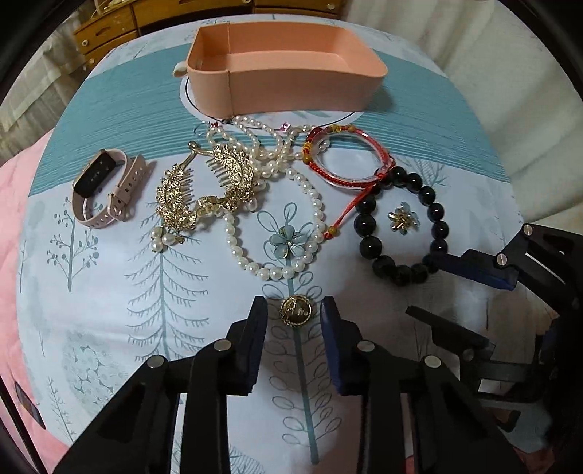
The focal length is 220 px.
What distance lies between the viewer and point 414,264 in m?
0.145

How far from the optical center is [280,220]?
145mm

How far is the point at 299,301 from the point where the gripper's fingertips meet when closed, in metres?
0.007

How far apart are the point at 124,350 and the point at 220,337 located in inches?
3.01

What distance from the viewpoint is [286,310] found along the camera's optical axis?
13.2 cm

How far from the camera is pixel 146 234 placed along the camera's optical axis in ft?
0.437

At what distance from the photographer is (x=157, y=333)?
0.119m

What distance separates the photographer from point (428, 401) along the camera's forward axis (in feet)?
0.157

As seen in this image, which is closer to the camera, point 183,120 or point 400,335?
point 400,335

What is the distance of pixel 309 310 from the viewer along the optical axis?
13.3 centimetres

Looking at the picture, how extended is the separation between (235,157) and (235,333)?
11.8 cm

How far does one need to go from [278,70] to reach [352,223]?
0.124 metres

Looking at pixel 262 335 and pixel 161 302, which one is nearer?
pixel 262 335

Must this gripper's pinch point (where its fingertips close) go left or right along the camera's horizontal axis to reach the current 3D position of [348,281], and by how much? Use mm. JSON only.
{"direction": "right", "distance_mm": 38}

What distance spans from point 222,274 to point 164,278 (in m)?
0.041

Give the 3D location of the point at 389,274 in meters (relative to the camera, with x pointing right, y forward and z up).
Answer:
(0.065, 0.136, -0.018)

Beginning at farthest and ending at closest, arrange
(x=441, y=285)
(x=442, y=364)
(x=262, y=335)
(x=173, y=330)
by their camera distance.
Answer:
1. (x=441, y=285)
2. (x=173, y=330)
3. (x=262, y=335)
4. (x=442, y=364)

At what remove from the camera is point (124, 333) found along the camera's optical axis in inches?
4.54

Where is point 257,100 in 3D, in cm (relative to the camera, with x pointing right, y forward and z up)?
(-2.6, 15.1, 11.8)

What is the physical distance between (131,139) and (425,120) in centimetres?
30.7

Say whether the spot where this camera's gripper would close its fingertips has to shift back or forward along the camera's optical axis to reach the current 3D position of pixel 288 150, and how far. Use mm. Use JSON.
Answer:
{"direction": "forward", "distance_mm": 27}

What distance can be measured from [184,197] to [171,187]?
0.047 ft

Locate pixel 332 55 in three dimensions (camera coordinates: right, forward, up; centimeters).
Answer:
(5.4, 20.2, 24.1)

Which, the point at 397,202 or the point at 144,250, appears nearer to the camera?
the point at 144,250

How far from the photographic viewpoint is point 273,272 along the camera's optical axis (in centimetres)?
13.2

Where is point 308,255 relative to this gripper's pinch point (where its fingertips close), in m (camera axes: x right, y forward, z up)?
(0.011, 0.007, 0.030)

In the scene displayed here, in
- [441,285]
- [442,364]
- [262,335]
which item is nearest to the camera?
[442,364]
